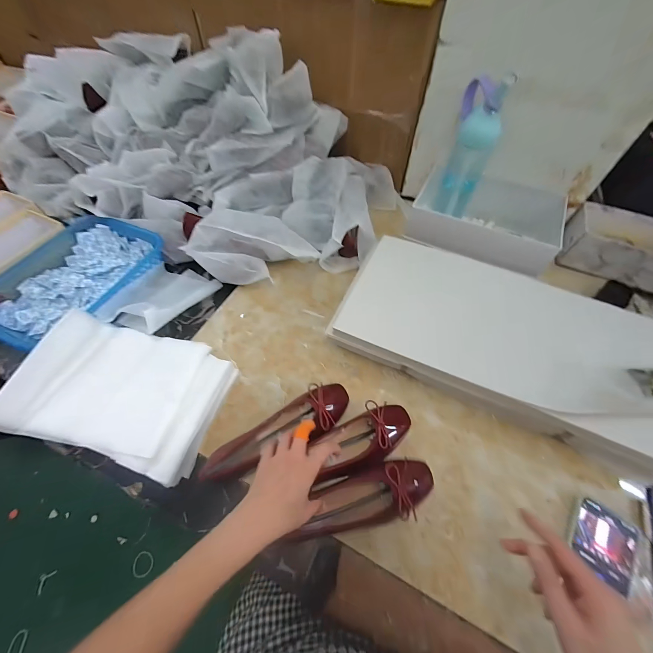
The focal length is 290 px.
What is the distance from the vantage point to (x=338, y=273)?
0.678 meters

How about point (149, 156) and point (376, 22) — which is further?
point (149, 156)

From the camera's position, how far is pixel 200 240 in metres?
0.600

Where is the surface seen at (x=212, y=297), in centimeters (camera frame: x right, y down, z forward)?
(-26.6, -6.7, 67.6)

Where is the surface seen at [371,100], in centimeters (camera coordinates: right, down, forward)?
(10.9, -54.7, 70.1)

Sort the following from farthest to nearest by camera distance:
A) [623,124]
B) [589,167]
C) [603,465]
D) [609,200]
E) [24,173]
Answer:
[24,173] → [609,200] → [589,167] → [623,124] → [603,465]

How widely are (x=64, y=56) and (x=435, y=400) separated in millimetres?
1149

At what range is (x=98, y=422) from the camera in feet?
1.577

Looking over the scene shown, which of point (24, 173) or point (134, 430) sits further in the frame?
point (24, 173)

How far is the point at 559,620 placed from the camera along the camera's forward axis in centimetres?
25.7

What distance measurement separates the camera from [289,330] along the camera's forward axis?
59.3 cm

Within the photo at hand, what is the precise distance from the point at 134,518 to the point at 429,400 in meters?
1.175

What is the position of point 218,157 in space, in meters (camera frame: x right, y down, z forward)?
(-0.244, -0.382, 0.654)

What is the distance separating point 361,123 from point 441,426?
0.751 m

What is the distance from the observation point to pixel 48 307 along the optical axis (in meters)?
0.636

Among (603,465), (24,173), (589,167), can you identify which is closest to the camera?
(603,465)

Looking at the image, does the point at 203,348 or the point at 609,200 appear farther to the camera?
the point at 609,200

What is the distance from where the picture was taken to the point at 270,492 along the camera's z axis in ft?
1.153

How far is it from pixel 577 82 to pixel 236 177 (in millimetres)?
705

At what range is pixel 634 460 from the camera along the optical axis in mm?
420

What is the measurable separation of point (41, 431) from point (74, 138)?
771 mm

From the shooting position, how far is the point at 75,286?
2.121 feet

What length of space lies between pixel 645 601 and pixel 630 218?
692 mm
